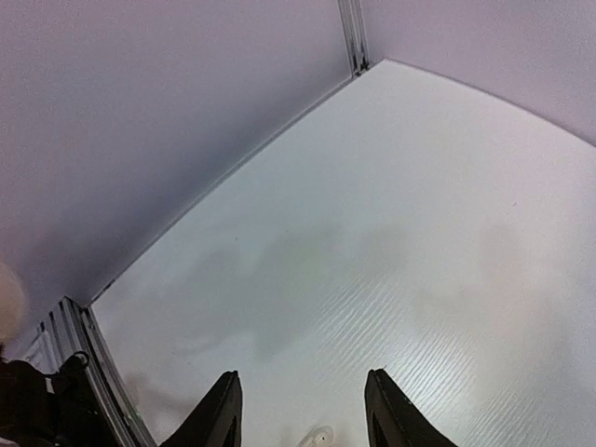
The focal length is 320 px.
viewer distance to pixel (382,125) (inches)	18.2
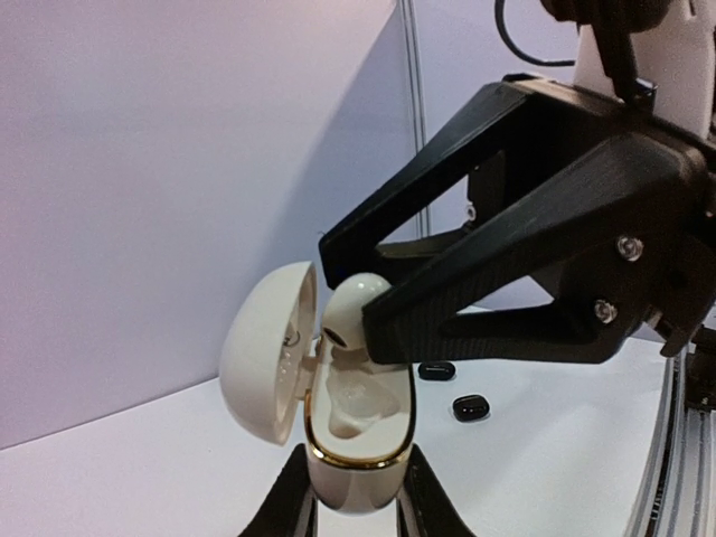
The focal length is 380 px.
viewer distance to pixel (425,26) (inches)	37.2
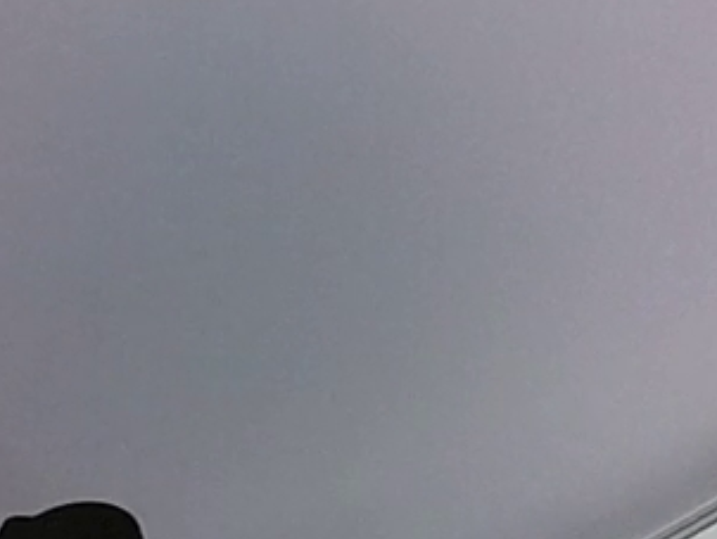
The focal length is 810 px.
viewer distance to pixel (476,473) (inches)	27.3
